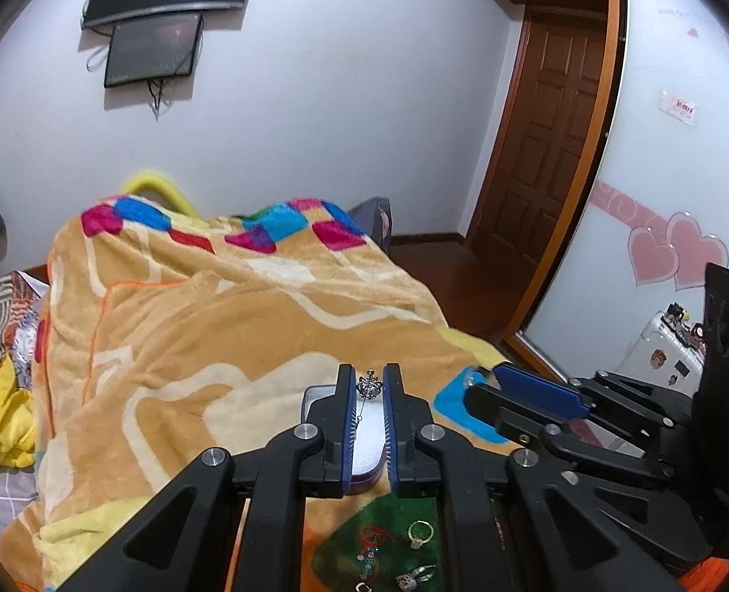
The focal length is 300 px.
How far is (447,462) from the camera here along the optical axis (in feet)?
0.21

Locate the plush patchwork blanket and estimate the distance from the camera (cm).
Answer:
[183,335], 28.8 cm

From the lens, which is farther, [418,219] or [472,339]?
[418,219]

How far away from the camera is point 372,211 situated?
1.49m

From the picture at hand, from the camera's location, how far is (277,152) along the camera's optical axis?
128.2 cm

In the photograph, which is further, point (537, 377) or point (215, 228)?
point (215, 228)

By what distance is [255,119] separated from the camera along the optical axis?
3.707 feet

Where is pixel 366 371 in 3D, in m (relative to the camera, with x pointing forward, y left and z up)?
(0.324, -0.003, -0.082)

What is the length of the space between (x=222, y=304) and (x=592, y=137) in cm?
122.4

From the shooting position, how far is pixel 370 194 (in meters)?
1.70

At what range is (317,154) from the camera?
4.562ft

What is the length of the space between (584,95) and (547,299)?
1.29 m

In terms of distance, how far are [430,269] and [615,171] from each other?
125.5cm

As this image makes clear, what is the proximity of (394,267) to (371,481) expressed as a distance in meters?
0.55

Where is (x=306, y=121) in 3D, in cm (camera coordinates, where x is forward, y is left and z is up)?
(125.5, 28.3, 83.3)

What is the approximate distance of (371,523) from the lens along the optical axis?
0.18 meters

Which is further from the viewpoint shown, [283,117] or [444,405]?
[283,117]

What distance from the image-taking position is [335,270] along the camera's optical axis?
64.7 cm
